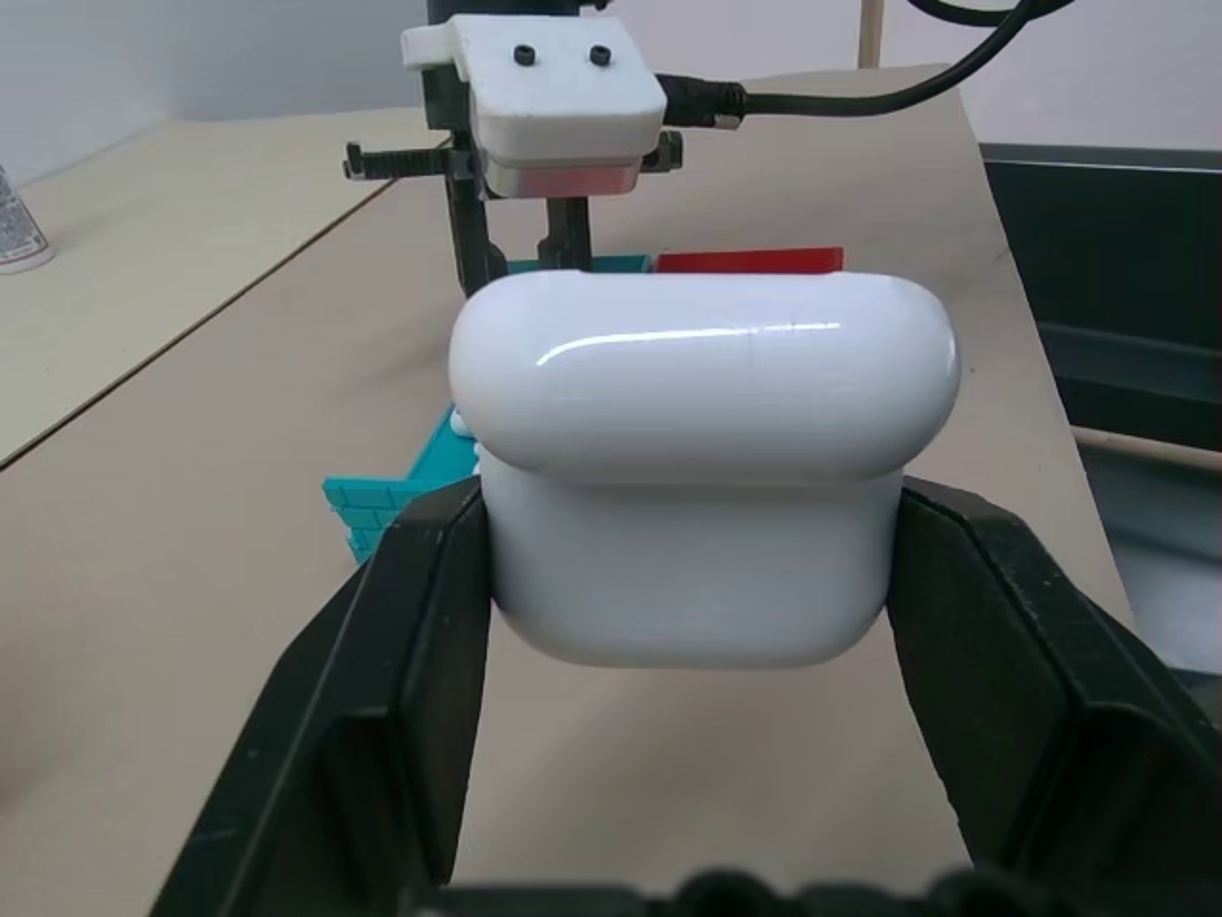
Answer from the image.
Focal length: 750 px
camera depth of the small glossy white rounded case: 7.0 cm
width across the small glossy white rounded case: 4.5 cm
